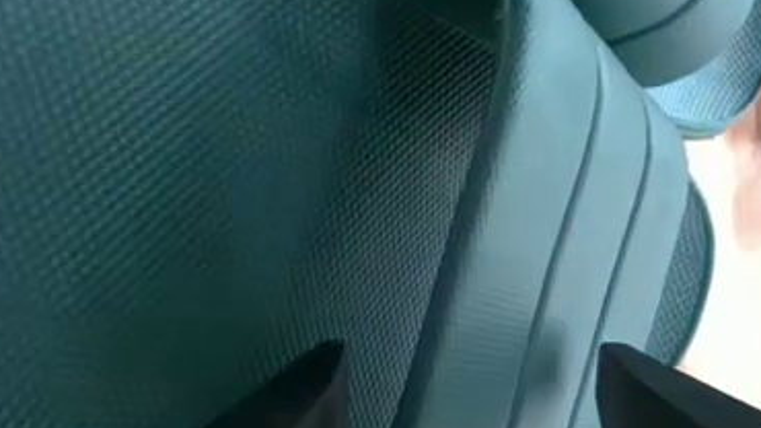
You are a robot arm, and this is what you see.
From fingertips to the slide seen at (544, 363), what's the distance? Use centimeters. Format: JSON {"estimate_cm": 0.8}
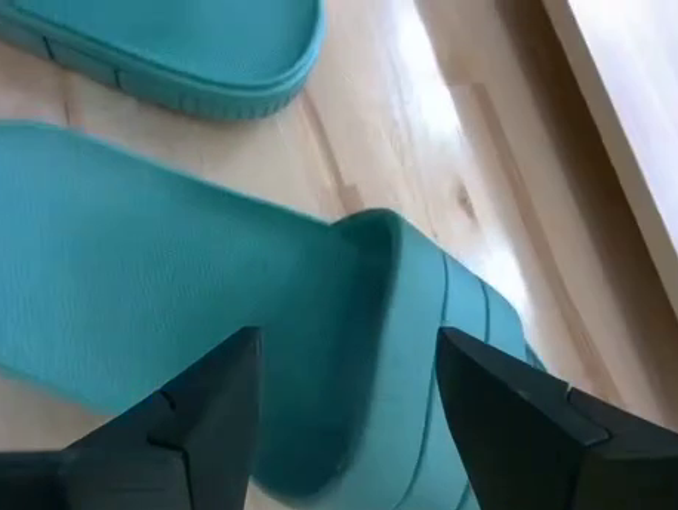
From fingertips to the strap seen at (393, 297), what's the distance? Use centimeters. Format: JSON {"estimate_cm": 3.9}
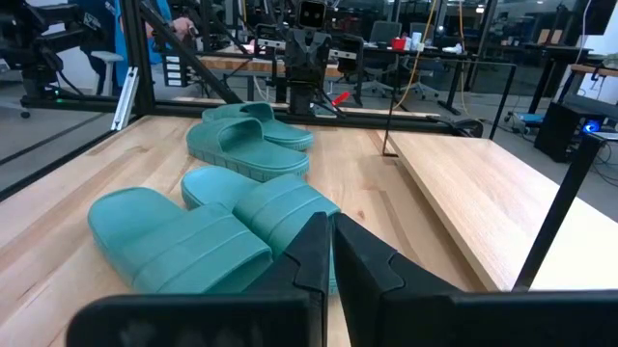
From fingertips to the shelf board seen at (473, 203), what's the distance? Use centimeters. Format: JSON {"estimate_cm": 32.1}
